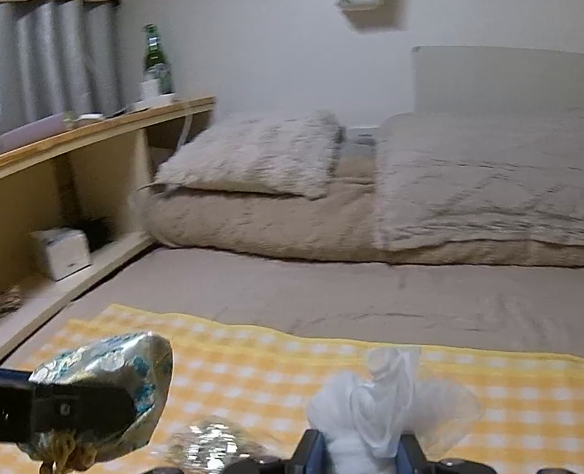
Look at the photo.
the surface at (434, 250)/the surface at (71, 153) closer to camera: surface at (434, 250)
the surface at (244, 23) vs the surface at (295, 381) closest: surface at (295, 381)
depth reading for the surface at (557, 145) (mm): 836
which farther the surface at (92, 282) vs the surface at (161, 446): surface at (92, 282)
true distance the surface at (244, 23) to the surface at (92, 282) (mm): 790
